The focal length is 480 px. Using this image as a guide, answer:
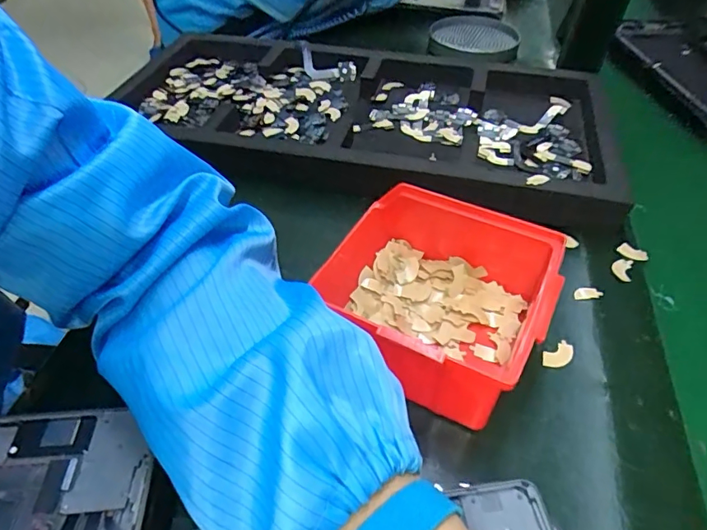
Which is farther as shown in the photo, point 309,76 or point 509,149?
point 309,76

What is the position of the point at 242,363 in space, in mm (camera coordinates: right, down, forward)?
(-46, 40, 199)

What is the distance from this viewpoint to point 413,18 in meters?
0.647

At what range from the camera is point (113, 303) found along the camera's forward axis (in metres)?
0.260

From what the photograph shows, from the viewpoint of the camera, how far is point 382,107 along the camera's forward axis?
1.628 feet

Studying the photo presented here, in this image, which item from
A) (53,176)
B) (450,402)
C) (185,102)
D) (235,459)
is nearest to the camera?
(235,459)

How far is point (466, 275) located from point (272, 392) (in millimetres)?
188

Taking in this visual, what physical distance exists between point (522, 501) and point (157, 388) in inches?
6.86

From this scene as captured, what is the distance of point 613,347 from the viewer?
31.3cm

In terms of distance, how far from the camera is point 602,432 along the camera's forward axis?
0.274m

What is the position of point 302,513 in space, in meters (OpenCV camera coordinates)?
(-0.018, 0.088, 0.170)

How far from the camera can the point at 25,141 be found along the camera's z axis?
0.210m

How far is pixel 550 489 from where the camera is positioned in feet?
0.844

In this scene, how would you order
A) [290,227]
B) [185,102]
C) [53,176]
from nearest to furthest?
[53,176] → [290,227] → [185,102]

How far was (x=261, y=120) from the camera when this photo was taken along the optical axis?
1.560 ft

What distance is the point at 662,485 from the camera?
252 mm

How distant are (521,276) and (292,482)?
21.6cm

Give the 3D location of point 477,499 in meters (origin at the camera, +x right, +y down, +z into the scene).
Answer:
(0.059, 0.111, 0.228)

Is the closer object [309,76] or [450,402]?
[450,402]

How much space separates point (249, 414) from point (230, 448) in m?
0.015

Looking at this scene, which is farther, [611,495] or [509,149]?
[509,149]

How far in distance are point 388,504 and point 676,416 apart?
19.6cm

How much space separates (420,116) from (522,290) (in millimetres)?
234
